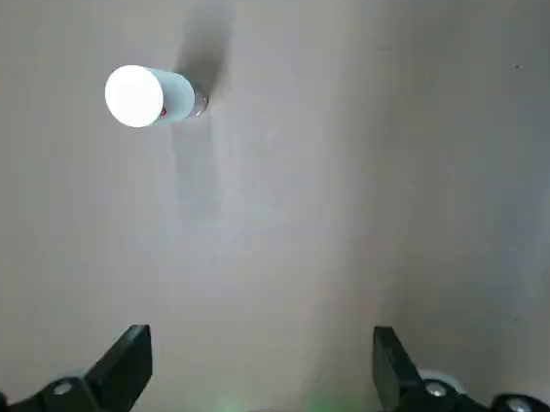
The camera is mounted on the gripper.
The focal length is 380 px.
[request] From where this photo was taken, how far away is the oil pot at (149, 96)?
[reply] Approximately 14.8 in.
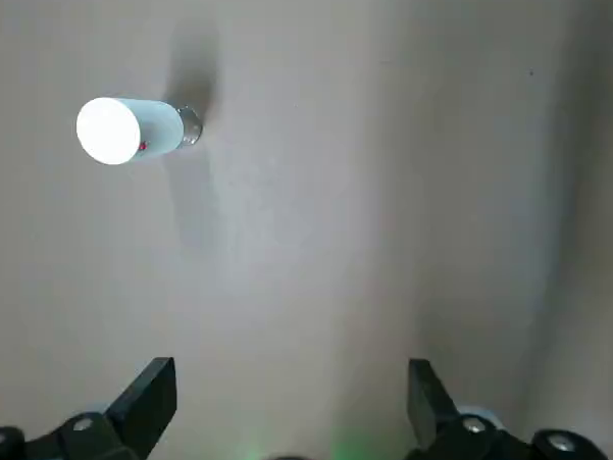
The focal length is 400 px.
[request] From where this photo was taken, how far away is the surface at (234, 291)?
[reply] Approximately 23.5 in.
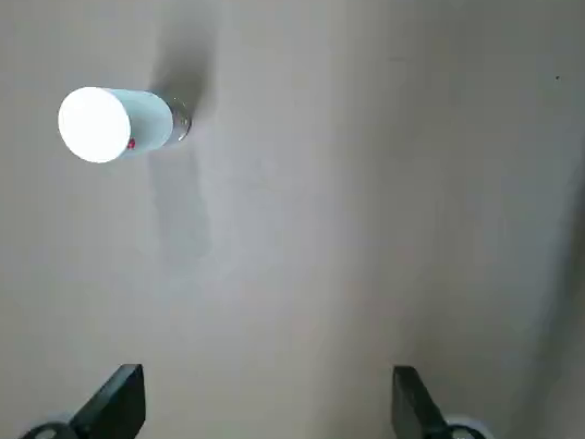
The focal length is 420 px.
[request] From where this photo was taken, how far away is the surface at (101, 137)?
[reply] Approximately 13.5 in.
